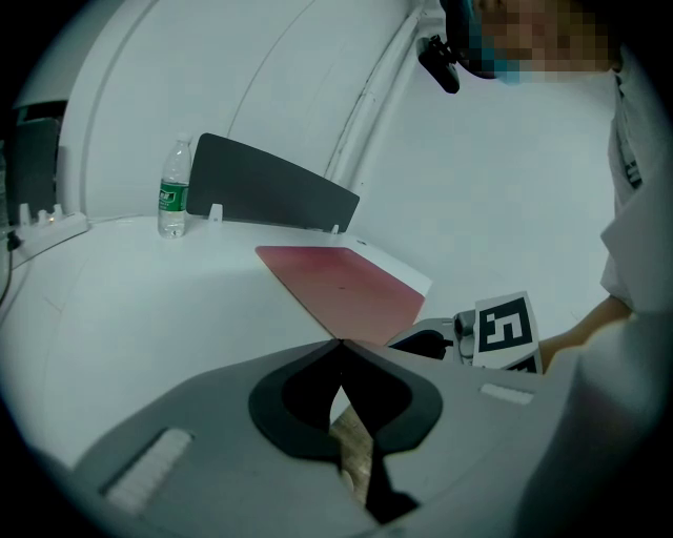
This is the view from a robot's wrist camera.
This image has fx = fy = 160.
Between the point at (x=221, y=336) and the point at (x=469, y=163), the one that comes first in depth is the point at (x=221, y=336).
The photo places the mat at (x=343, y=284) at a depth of 40 centimetres.
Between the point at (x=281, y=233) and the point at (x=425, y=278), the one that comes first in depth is the point at (x=281, y=233).
